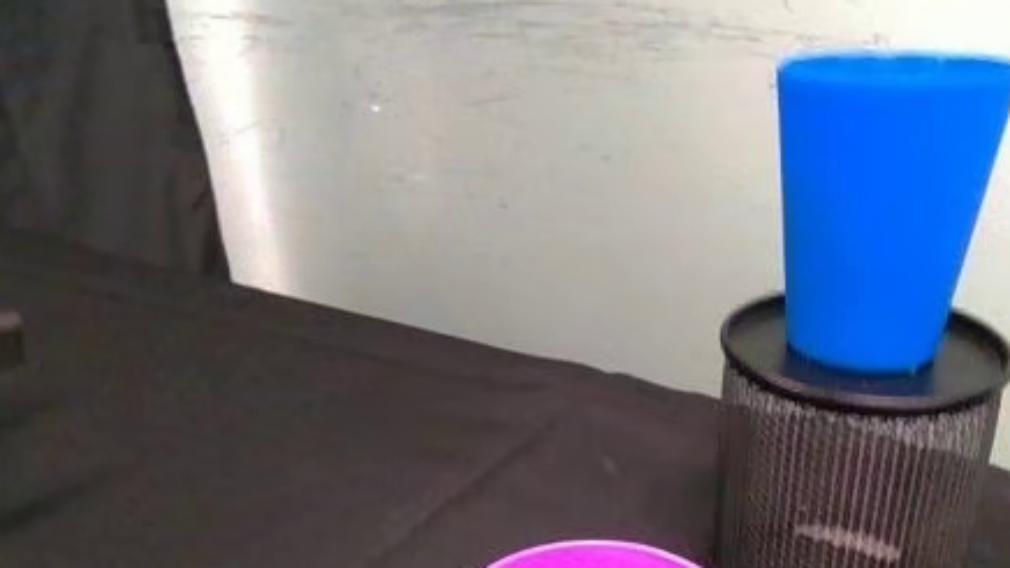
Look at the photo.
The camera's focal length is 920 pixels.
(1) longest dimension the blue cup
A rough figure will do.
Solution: About 95 millimetres
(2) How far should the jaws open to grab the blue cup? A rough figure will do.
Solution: About 50 millimetres
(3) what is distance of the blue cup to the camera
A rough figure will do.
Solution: About 226 millimetres
